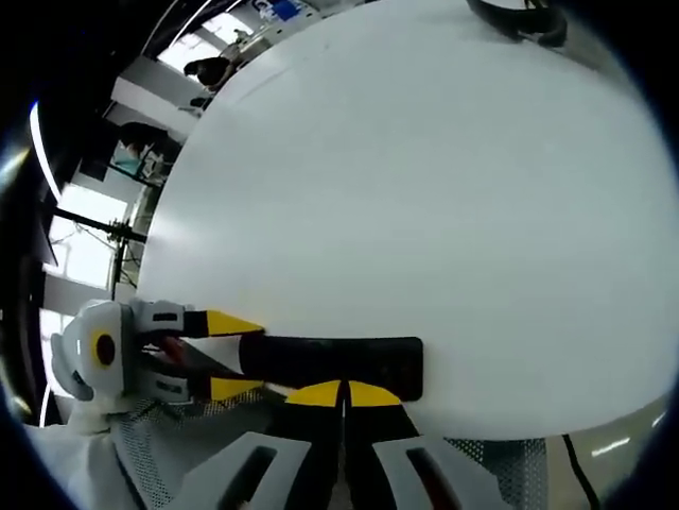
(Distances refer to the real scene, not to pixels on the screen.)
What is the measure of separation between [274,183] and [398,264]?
16.8 cm

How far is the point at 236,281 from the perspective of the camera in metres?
0.22

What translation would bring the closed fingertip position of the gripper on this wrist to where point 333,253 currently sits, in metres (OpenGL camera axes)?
(-0.017, 0.071, -0.040)

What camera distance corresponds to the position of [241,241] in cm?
23.4

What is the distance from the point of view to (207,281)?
0.26 meters

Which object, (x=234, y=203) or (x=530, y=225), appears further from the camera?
(x=234, y=203)

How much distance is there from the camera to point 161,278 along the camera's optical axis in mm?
391

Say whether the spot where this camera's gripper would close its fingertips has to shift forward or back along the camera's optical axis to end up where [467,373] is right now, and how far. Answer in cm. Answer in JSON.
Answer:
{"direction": "back", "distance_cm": 2.2}

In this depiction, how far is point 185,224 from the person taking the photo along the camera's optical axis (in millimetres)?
360

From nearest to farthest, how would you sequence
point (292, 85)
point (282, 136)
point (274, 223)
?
point (274, 223) → point (282, 136) → point (292, 85)

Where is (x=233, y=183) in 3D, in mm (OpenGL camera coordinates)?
(-155, 132, -280)

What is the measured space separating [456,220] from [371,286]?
0.07 m

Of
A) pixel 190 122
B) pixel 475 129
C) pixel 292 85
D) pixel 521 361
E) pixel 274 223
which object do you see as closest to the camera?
pixel 521 361

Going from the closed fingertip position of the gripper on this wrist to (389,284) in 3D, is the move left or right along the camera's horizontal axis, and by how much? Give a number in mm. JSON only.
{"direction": "right", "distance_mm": 20}

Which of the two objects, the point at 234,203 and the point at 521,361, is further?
the point at 234,203

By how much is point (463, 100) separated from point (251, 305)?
0.920 ft

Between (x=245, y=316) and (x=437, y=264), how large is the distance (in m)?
0.18

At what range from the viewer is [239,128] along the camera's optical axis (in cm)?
34.1

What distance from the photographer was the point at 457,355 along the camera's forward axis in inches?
4.38

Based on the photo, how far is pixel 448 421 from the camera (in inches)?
4.05

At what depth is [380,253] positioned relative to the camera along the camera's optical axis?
149 mm

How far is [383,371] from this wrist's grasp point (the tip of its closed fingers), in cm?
1.6

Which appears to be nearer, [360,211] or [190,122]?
[360,211]

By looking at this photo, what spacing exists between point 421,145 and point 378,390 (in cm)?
17.2

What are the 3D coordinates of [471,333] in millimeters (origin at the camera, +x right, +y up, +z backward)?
(75, -34, -110)

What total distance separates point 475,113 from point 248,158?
292 mm

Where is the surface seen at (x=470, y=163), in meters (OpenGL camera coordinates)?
(0.093, 0.079, -0.126)
